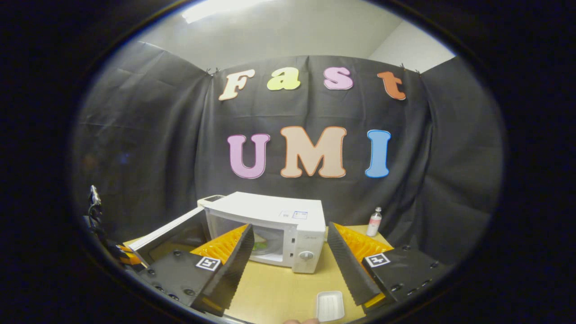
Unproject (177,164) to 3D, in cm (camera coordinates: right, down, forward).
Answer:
(-78.0, -0.7, 80.4)

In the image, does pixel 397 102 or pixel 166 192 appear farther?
pixel 166 192

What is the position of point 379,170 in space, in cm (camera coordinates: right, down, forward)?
(53.9, 4.0, 74.5)

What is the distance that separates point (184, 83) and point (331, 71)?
1085 mm

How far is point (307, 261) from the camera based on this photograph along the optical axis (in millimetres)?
362

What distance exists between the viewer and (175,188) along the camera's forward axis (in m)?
0.818

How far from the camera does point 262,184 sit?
2.884ft

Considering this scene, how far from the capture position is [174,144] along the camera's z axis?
77.1 centimetres

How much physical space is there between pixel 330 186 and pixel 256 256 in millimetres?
578

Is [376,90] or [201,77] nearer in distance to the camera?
[376,90]

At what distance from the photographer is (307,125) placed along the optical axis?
0.813 meters

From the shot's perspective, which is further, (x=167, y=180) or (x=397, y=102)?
(x=167, y=180)

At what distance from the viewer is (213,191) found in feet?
2.947

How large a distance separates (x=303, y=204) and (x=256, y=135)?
21.78 inches

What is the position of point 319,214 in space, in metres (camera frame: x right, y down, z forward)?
(0.110, 0.199, 0.478)

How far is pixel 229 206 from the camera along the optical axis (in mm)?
471

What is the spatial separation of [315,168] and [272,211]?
16.80 inches

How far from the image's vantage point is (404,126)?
26.39 inches

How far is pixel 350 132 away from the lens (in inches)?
30.11

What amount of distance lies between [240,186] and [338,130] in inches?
28.36

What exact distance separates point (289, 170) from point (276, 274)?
62.5 cm
